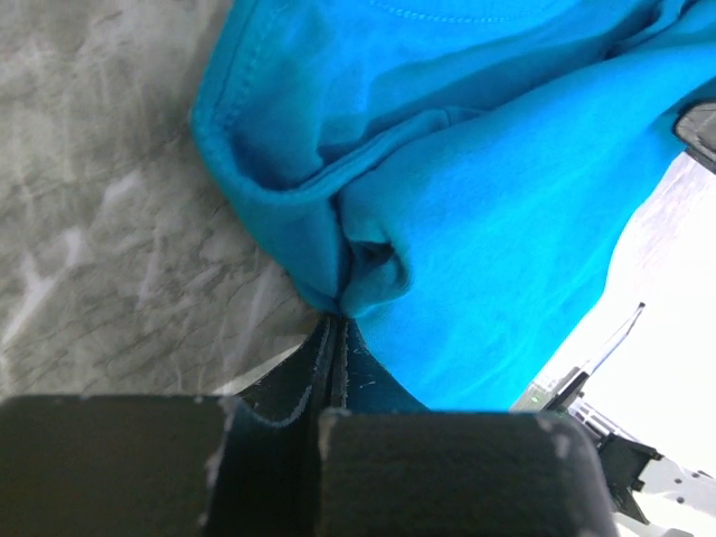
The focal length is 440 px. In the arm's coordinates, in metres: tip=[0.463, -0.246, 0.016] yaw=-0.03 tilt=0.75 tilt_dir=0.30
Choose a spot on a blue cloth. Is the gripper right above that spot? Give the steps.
Blue cloth: at (441, 162)
Where the gripper would land: (336, 321)
Offset right in the picture: about 0.018 m
Offset up in the picture: about 0.060 m
Picture right, in the arm's axes = (cos(yaw), sin(yaw)) = (cos(-0.03), sin(-0.03)) = (1.000, -0.030)
Picture up, in the arm's axes = (-sin(yaw), cos(yaw)) = (0.030, 1.000)
Move = offset right * picture right + offset up * picture up = 0.018 * (1.000, -0.030) + 0.060 * (0.030, 1.000) = (0.020, 0.059) m
New position = tip + move = (0.463, -0.246) + (0.020, 0.059) = (0.483, -0.187) m
Distance to move = sqrt(0.020^2 + 0.059^2) = 0.062 m
Lined up (within 0.02 m)? 0.062 >= 0.02, so no
